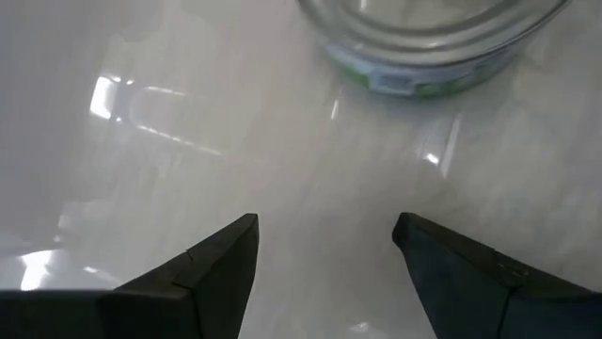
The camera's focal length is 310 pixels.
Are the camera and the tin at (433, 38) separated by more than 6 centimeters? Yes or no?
Yes

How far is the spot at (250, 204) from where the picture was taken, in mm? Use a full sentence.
The spot at (250, 204) appears at a camera distance of 126 millimeters.

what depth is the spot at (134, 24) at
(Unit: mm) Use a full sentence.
The camera is separated from the spot at (134, 24) by 144 millimeters.

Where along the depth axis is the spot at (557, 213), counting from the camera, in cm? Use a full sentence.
Looking through the camera, the spot at (557, 213) is about 9.8 centimeters away.

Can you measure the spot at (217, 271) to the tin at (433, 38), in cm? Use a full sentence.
Between the spot at (217, 271) and the tin at (433, 38), the distance is 10.5 centimeters.

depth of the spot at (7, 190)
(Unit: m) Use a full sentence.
The estimated depth of the spot at (7, 190) from the camera is 0.162 meters.

